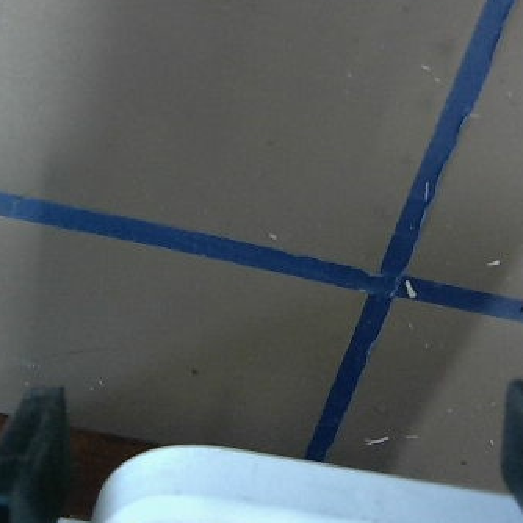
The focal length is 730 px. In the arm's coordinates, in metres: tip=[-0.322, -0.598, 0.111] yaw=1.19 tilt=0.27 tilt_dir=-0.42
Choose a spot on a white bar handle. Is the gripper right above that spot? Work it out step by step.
White bar handle: pixel (346, 504)
Spot straight below the gripper: (286, 390)
Offset right in the picture ≈ 0.010 m
Offset up in the picture ≈ 0.001 m
Picture right, in the arm's axes = (cos(yaw), sin(yaw)) = (cos(1.19), sin(1.19)) = (0.372, 0.928)
Picture up, in the arm's axes = (-sin(yaw), cos(yaw)) = (-0.928, 0.372)
Move = offset right × picture right + offset up × picture up = 0.010 × (0.372, 0.928) + 0.001 × (-0.928, 0.372) = (0.003, 0.010) m
Target = tip + move = (-0.322, -0.598) + (0.003, 0.010) = (-0.319, -0.588) m
Length of the move = √(0.003² + 0.010²) = 0.010 m
Lined up (within 0.02 m)? 0.010 < 0.02, so yes
